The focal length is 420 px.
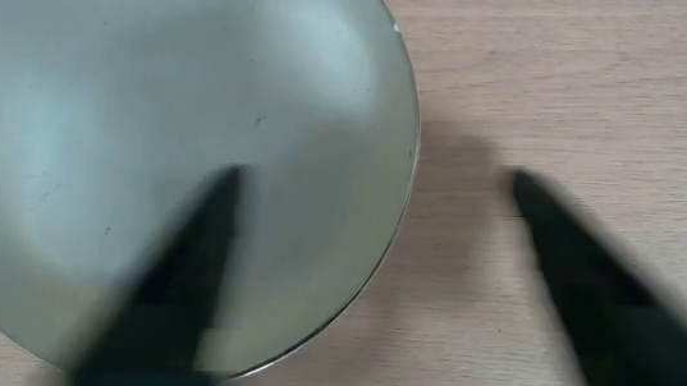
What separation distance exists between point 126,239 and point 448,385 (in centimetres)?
12.6

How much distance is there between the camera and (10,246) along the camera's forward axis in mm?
143

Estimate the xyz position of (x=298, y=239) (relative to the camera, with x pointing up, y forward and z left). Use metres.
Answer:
(-0.016, 0.145, 0.015)

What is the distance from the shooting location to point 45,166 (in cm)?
15.1

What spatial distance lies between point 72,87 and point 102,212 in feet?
0.15

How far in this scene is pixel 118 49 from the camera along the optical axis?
0.495 feet

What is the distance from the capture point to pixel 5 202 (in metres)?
0.15

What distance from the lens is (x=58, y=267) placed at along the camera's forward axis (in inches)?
5.81

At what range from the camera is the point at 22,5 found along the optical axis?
13.8 cm

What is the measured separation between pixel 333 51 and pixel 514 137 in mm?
70

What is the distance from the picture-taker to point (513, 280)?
0.472 feet

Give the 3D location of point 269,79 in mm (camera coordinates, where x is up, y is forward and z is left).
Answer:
(41, 150, 26)

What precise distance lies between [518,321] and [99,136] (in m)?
0.16

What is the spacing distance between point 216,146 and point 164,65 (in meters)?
0.04

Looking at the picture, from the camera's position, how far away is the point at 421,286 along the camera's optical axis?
14.8 cm

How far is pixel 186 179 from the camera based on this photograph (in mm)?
154

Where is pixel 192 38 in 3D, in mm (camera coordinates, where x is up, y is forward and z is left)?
(56, 150, 54)

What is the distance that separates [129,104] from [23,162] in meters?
0.04
